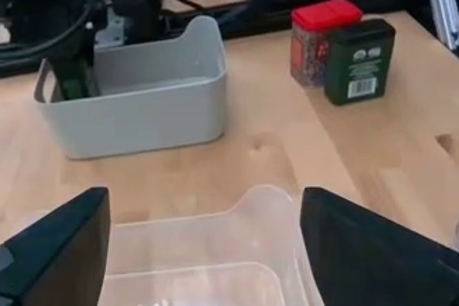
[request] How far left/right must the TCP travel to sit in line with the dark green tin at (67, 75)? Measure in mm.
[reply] left: 114 mm
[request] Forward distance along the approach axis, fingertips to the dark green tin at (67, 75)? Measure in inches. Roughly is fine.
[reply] 15 in
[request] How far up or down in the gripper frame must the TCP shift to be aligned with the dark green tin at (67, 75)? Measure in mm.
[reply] down: 49 mm
